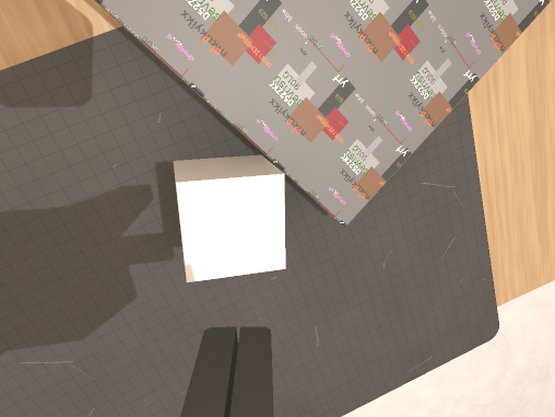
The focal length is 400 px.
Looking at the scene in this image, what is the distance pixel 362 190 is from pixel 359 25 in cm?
8.4

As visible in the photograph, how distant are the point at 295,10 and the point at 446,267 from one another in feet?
0.675

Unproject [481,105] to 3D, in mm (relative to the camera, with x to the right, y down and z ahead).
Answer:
(132, -66, 264)

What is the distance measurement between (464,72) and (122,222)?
0.205 meters

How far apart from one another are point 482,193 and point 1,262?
303 millimetres

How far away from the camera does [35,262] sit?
0.717 feet

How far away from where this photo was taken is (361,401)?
1.030ft

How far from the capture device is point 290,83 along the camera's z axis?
20.0cm

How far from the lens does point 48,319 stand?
0.230m

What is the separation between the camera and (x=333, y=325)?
28.4 cm

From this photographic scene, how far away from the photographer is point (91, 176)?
0.699ft

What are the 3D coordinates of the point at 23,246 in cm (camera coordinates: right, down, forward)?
(-13.5, 2.1, 21.5)

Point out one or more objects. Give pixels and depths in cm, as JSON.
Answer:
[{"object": "cube", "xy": [231, 216], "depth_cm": 18.7}]

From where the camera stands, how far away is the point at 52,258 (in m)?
0.220

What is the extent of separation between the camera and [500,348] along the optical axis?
1.360 metres
